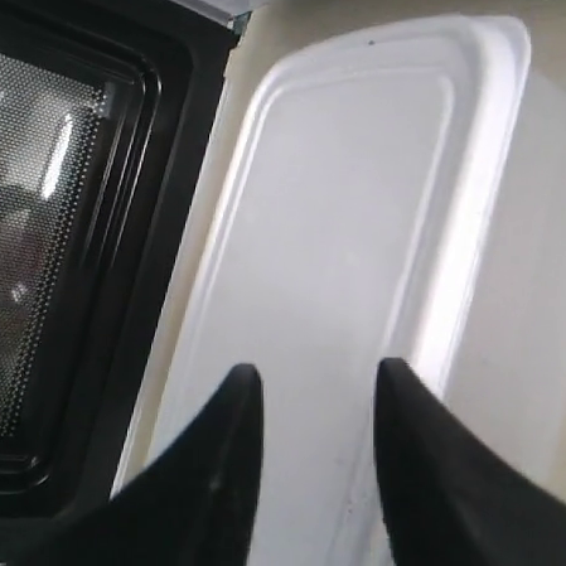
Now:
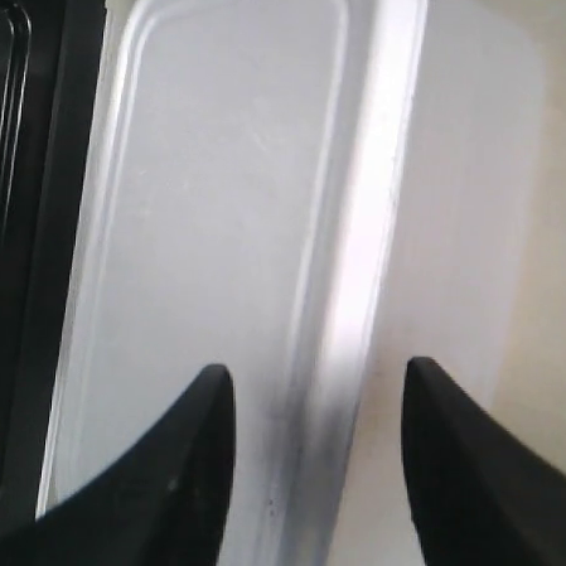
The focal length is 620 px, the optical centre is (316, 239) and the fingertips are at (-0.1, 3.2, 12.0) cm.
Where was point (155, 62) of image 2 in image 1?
[276, 127]
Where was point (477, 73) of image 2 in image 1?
[561, 154]
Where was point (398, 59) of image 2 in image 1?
[495, 134]
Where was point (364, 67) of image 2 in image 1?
[465, 140]
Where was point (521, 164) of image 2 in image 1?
out of view
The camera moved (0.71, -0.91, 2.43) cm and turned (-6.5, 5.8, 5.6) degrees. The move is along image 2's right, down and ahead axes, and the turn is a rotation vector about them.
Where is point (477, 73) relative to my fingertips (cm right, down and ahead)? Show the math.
Same point in image 1: (561, 154)
Lens distortion: small
Corrected for the turn = (561, 154) rotated by (6.5, -5.8, -5.6) degrees = (483, 65)
Parallax in y = 65 - 73 = -8 px, too small to triangulate
Estimated depth ~ 17.5 cm
Right of the camera = (x - centre x) * depth / focal length = (477 - 316) * 17.5 / 620 = 4.5 cm
Down from the camera = (y - centre y) * depth / focal length = (73 - 239) * 17.5 / 620 = -4.7 cm
From the fingertips = (right, down, depth) - fingertips = (4.5, -4.7, 17.5) - (-0.1, 3.2, 12.0) = (4.6, -7.9, 5.5) cm
Between the fingers? no
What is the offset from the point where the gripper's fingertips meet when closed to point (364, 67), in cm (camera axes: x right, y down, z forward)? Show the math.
Same point in image 1: (465, 140)
Lens distortion: small, but the shift is too small to rely on once the turn is undone
Estimated depth ~ 11.5 cm
Right of the camera = (x - centre x) * depth / focal length = (364 - 316) * 11.5 / 620 = 0.9 cm
Down from the camera = (y - centre y) * depth / focal length = (67 - 239) * 11.5 / 620 = -3.2 cm
From the fingertips = (right, down, depth) - fingertips = (0.9, -3.2, 11.5) - (-0.1, 3.2, 12.0) = (1.0, -6.4, -0.5) cm
Between the fingers? no
